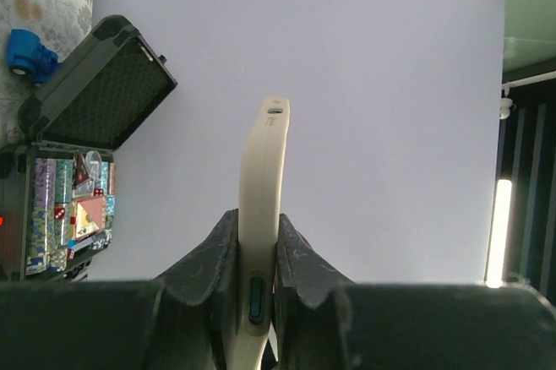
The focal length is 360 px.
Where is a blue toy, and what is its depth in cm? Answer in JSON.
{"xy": [30, 53], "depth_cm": 50.9}
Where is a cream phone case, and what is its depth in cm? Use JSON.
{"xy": [264, 176], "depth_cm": 10.0}
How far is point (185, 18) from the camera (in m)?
0.819
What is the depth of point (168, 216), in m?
0.839
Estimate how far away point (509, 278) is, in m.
2.343
